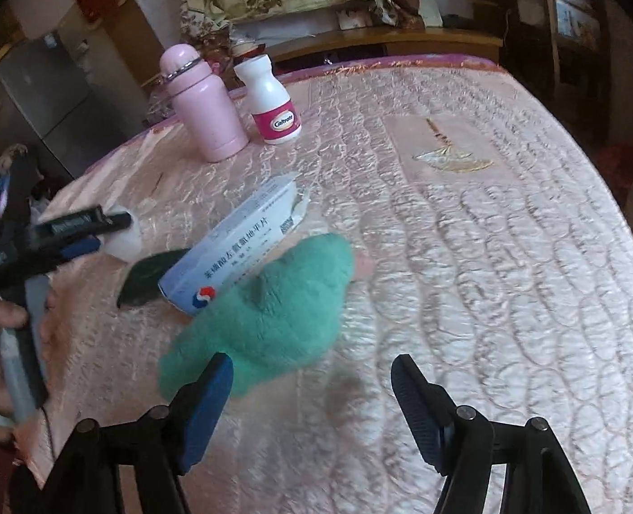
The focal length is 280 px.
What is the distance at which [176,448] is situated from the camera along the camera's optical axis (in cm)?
5.7

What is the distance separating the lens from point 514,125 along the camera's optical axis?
0.232 meters

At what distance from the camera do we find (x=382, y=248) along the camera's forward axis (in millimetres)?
181

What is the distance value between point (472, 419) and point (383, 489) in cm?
7.3

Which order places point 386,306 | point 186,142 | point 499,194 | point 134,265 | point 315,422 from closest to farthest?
point 315,422, point 386,306, point 499,194, point 134,265, point 186,142

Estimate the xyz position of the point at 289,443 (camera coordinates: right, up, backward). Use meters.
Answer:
(-0.014, -0.098, -0.122)

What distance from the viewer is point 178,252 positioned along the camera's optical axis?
0.216 m

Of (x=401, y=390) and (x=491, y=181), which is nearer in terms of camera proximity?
(x=401, y=390)

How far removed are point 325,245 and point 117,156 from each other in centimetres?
81.9

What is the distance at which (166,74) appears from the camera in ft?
0.745

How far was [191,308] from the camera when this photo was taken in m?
0.166

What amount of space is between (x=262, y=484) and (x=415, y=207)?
20.7 cm

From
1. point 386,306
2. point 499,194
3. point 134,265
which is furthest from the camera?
point 134,265

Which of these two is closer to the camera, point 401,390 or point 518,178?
point 401,390

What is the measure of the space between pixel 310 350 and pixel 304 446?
56 mm

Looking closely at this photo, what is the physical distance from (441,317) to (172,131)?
65.4 cm

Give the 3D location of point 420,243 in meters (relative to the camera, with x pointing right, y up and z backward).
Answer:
(0.069, 0.010, -0.175)

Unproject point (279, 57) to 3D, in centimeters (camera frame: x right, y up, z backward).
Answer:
(-16.6, 96.7, -106.6)

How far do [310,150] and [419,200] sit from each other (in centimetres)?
13.7

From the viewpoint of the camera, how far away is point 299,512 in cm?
9.6

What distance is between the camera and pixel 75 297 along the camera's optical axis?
27.4 cm

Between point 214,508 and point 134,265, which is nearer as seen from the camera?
point 214,508

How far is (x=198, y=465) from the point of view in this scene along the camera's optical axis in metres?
0.121
